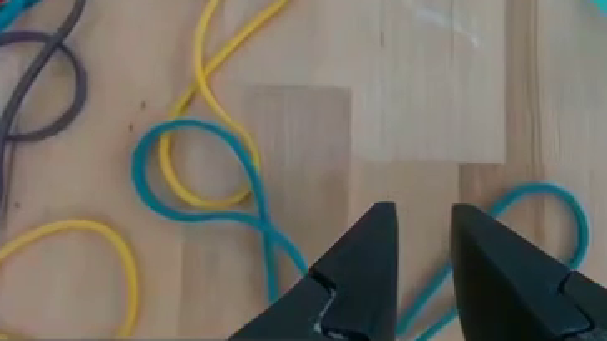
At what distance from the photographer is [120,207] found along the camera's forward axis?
0.489ft

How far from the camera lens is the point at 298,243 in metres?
0.146

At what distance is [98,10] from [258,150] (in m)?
0.057

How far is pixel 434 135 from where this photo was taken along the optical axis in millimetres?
145

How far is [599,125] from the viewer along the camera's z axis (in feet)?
0.466

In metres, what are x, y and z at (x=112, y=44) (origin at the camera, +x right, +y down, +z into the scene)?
(-0.050, -0.034, 0.151)

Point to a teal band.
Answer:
[529,213]

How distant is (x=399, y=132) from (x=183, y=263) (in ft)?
0.217

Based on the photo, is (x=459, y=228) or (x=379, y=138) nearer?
(x=459, y=228)

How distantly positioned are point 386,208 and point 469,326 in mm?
26

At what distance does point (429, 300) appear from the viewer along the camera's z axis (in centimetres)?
14.3

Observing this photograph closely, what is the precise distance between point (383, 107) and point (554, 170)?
0.051 m

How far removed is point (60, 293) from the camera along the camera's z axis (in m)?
0.149

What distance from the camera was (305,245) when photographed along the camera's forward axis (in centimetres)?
14.6

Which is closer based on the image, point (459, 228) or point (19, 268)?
point (459, 228)

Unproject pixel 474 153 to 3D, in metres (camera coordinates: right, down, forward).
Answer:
(0.047, -0.005, 0.144)

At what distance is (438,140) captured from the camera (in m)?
0.145
